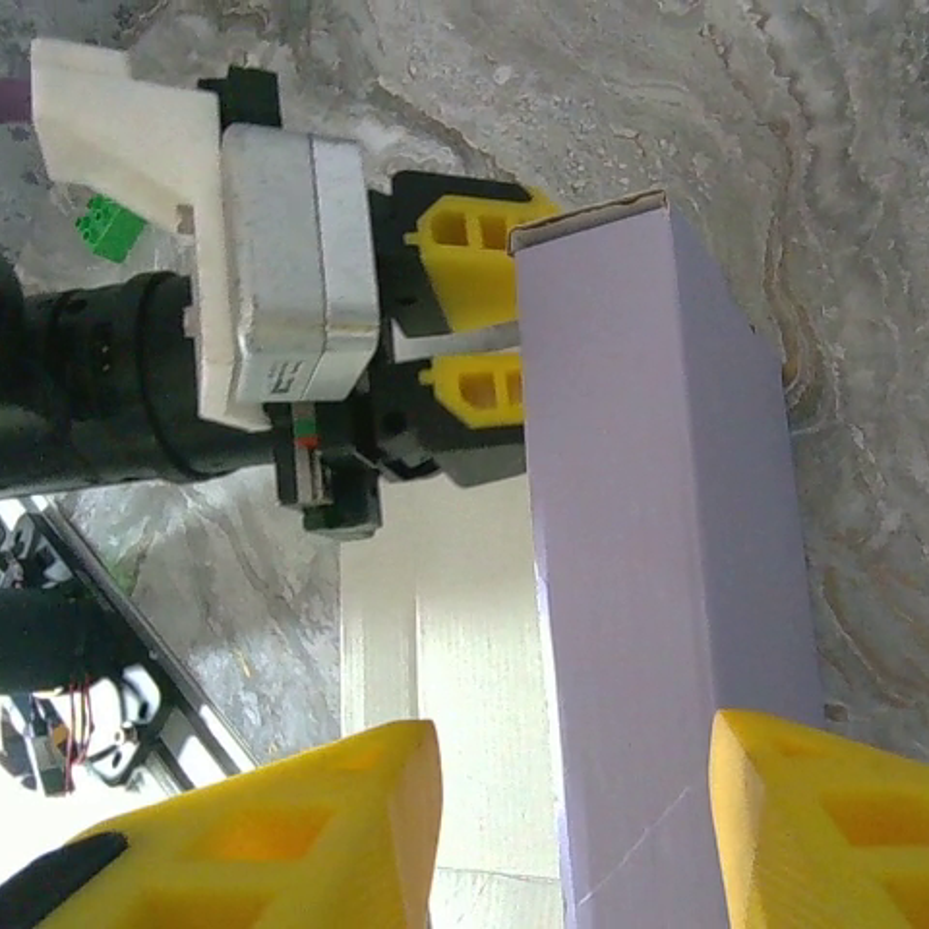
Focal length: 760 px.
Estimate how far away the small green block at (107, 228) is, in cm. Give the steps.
Actual span ~ 3.5 cm
Endpoints: (84, 215), (132, 244)
Span in the image = sqrt((132 - 84)**2 + (244 - 215)**2) = 56 px
Distance from the camera = focal length * actual span / span in the image = 760 * 3.5 / 56 = 47.5 cm
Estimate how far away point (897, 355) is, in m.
0.272
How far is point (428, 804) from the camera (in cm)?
8.8
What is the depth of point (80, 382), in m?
0.196
